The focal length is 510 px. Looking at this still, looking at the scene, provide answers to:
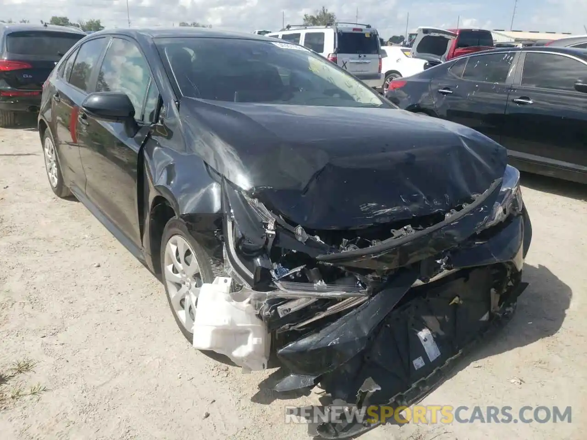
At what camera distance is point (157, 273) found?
3205 mm

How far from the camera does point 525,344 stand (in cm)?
299

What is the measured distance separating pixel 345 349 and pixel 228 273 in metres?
0.64

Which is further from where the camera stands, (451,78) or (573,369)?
(451,78)

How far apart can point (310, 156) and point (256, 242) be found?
0.56 metres

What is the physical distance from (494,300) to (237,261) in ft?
5.38

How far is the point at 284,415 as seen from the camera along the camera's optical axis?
2.46m

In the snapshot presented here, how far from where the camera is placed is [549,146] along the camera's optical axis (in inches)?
222

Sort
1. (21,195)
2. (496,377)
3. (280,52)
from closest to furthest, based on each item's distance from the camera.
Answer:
(496,377), (280,52), (21,195)

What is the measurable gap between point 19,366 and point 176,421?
3.30 feet

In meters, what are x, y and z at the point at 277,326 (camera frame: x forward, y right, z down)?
(2.28, -0.07, 0.48)

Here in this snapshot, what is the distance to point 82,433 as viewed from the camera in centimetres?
233

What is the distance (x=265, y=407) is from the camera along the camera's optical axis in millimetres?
2514

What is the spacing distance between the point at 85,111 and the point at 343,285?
6.64ft

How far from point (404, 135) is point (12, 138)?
311 inches

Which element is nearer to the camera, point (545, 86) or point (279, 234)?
point (279, 234)

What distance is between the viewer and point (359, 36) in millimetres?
13727

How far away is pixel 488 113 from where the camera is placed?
6184mm

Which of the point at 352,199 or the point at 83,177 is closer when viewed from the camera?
the point at 352,199

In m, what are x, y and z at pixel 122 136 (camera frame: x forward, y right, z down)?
(3.27, -1.11, -0.54)

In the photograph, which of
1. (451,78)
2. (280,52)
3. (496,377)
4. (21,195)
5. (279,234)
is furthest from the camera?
(451,78)

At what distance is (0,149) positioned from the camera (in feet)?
25.2

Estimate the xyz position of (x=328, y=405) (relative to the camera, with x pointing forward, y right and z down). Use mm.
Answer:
(2432, 167, 895)
